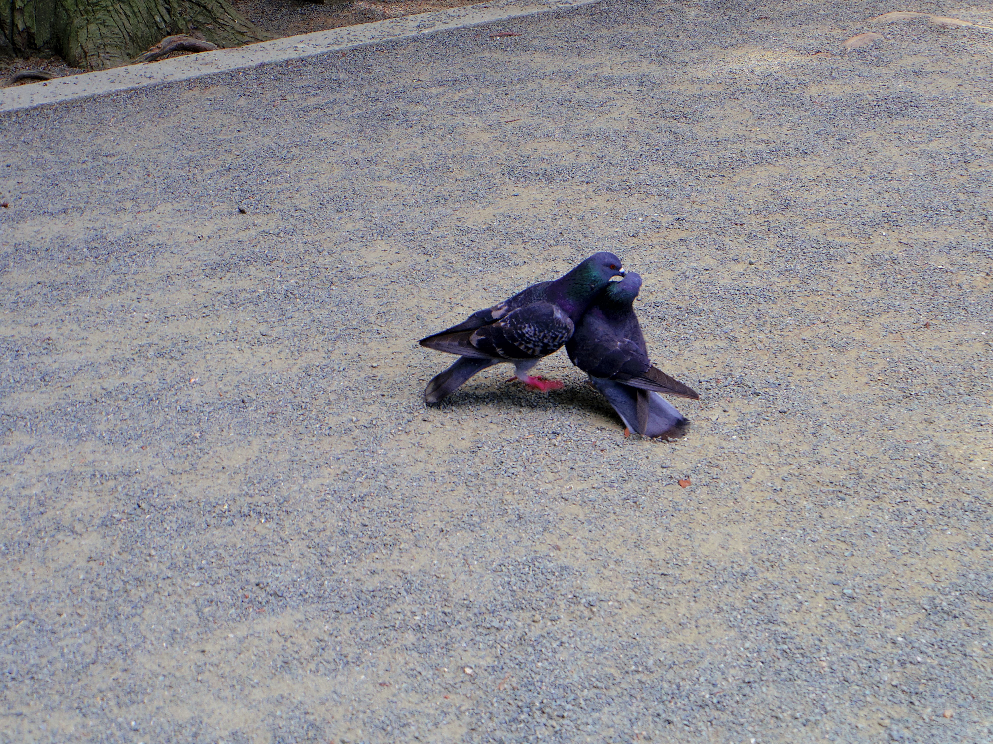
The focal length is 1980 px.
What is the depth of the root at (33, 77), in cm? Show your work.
Edge pixels: (8, 82), (58, 76)
Real size: about 10.8 cm
Size in the image = sqrt((58 - 8)^2 + (82 - 76)^2) = 50 px
Depth = focal length * real size / size in the image = 1980 * 10.8 / 50 = 427.7 cm
